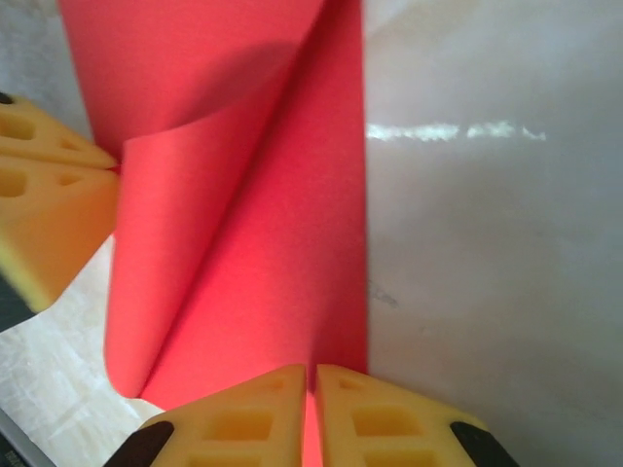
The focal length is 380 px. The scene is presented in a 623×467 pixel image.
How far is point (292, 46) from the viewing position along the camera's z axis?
7.0 cm

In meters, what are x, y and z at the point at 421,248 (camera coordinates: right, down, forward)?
(0.020, 0.002, 0.069)

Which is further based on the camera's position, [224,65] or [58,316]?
[58,316]

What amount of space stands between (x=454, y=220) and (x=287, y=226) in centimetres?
3.5

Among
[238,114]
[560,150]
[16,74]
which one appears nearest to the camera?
[560,150]

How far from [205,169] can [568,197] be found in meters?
0.066

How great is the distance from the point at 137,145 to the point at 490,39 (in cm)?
7.0

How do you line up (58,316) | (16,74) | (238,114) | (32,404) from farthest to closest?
(32,404)
(58,316)
(16,74)
(238,114)

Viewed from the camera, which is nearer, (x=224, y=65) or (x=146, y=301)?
(x=224, y=65)

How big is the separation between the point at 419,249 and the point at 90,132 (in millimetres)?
113

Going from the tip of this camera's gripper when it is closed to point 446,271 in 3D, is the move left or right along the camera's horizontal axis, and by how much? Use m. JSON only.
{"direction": "right", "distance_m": 0.023}

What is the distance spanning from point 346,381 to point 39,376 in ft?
0.795

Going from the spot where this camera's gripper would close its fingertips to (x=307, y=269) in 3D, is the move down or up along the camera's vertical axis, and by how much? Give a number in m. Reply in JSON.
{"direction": "up", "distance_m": 0.028}

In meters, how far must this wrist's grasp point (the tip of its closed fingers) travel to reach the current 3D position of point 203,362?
0.039

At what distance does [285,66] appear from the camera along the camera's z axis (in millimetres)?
72

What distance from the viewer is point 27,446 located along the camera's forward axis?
0.307m

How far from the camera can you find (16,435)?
0.316 meters

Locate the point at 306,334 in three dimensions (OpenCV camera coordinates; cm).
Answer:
(-0.1, 2.2, 8.9)

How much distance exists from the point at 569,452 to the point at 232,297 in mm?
76

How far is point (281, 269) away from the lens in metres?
0.087

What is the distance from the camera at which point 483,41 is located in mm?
55

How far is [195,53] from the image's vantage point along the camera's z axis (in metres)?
0.085

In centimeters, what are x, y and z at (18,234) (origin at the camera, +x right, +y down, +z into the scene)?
(-5.9, -0.1, 7.7)

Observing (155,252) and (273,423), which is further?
(155,252)

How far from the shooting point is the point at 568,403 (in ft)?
0.200

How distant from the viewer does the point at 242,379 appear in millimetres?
107

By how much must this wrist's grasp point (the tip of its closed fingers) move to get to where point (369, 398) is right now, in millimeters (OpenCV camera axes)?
(10, -5, -22)
